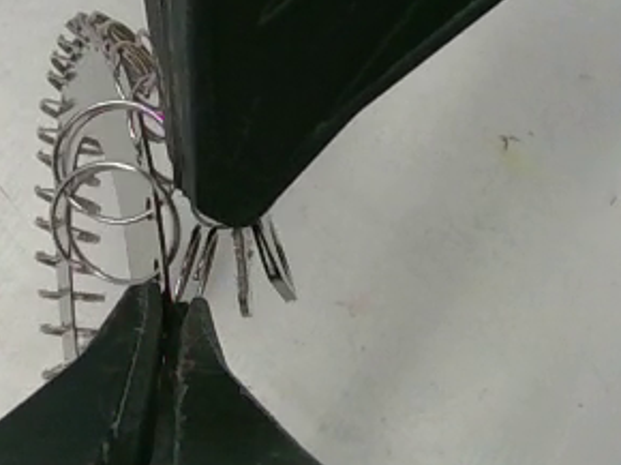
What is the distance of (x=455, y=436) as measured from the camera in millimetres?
349

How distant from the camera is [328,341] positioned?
358 mm

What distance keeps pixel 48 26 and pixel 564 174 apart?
248 millimetres

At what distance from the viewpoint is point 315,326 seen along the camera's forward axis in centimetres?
36.0

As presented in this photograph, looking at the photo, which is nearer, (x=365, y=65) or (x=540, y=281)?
(x=365, y=65)

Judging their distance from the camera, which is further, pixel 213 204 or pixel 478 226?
pixel 478 226

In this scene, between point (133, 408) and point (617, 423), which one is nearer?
point (133, 408)

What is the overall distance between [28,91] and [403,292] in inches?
7.76

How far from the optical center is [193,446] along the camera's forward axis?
0.265ft

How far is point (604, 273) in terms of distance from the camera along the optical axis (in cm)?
36.8

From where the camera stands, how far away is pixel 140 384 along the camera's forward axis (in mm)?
98

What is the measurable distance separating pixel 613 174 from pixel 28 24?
0.277 metres

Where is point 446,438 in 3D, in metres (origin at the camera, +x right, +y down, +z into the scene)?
(0.053, 0.082, 0.349)

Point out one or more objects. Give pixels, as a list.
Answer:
- keyring (54, 206)

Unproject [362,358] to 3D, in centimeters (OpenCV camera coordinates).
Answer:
(2.1, 5.2, 35.7)

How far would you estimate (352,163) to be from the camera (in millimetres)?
379

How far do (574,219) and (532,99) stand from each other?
5.7 cm

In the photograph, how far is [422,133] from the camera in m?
0.383
